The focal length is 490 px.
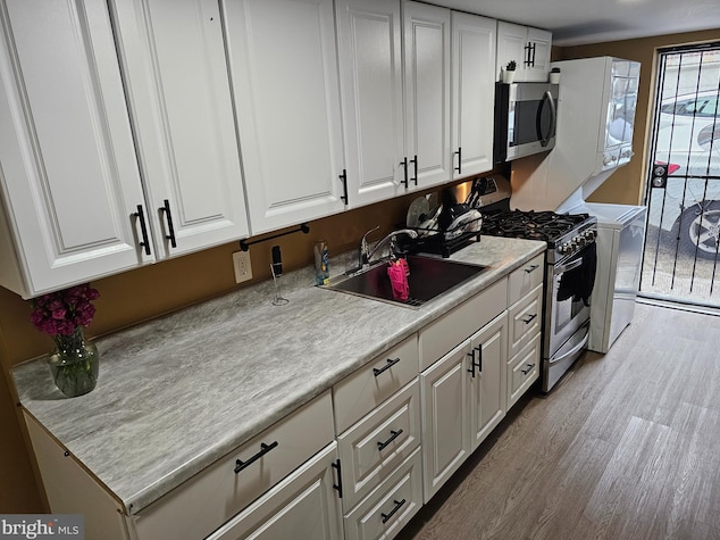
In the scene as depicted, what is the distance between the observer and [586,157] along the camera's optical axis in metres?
3.16

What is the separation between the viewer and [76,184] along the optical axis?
3.91 feet

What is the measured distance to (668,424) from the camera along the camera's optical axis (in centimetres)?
262

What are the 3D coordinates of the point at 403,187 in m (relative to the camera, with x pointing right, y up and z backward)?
(0.20, 0.37, -2.21)

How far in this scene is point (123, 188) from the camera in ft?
4.18

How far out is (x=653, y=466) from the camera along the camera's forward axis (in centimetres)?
232

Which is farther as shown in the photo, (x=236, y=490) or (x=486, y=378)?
(x=486, y=378)

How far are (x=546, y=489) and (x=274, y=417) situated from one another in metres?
1.54

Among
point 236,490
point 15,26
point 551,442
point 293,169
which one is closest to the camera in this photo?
point 15,26

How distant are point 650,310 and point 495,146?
223 centimetres

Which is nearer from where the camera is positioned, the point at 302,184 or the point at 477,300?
the point at 302,184

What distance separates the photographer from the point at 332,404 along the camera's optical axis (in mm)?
1484

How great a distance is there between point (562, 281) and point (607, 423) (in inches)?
31.2

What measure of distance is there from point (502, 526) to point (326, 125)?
1748 millimetres

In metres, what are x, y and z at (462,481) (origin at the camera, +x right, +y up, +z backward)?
(0.48, -0.98, -2.29)

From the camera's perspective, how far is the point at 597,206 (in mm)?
3616

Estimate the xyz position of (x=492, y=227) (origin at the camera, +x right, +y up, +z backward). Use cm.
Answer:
(81, 26, -302)

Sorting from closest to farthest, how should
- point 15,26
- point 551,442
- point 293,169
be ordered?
point 15,26, point 293,169, point 551,442

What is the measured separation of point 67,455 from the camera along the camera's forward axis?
1184 millimetres

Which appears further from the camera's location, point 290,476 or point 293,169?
point 293,169

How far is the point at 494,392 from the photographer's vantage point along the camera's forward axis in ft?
7.88

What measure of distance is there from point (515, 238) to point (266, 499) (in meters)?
2.01

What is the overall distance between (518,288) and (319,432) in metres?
1.42
